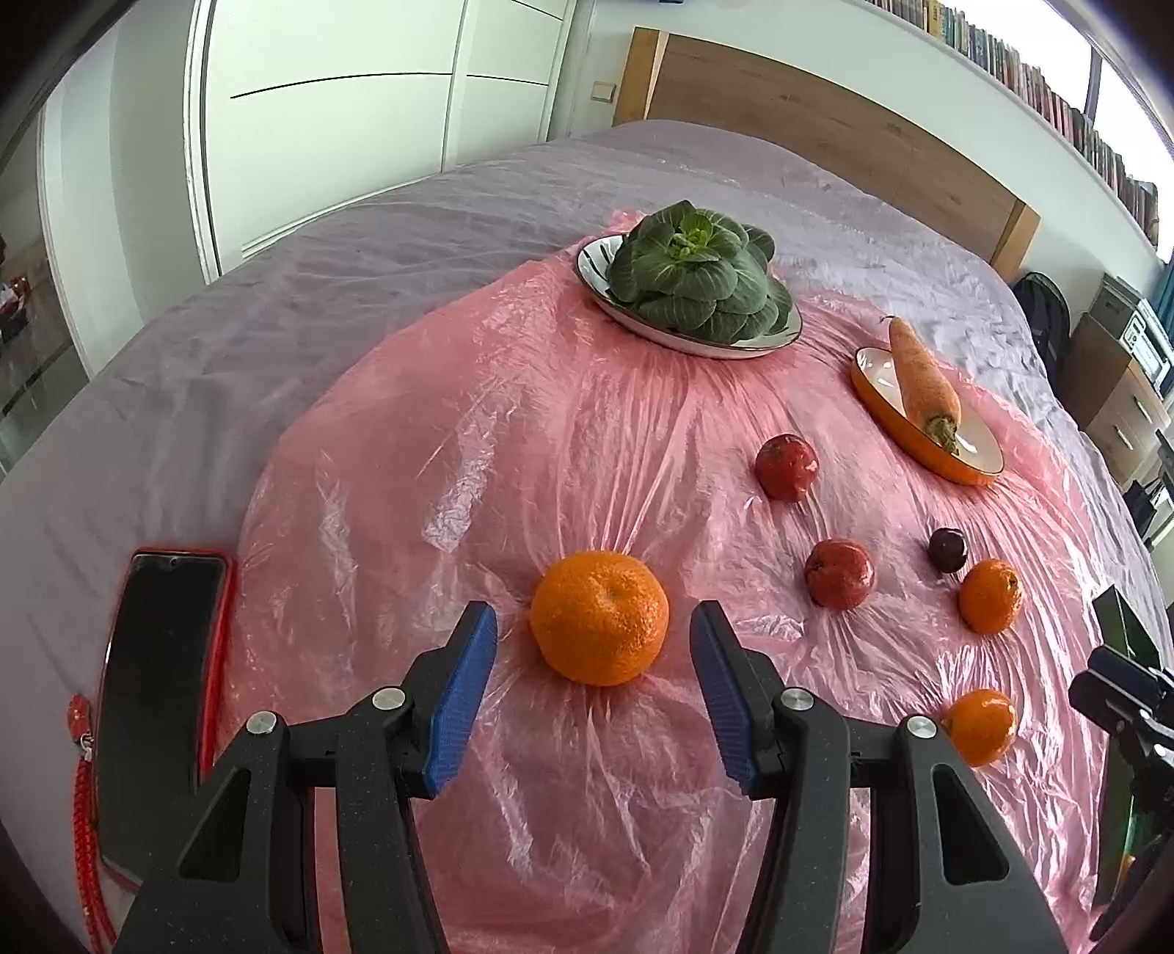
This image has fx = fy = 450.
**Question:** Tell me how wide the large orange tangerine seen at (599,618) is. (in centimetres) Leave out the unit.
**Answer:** 4.4

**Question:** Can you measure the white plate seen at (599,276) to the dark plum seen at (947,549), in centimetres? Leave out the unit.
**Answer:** 30.5

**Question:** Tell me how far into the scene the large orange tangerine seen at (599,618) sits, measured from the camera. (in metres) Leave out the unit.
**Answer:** 0.128

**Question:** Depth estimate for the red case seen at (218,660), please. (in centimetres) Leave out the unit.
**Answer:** 11.9

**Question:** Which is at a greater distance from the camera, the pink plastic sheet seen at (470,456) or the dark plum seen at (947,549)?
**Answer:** dark plum

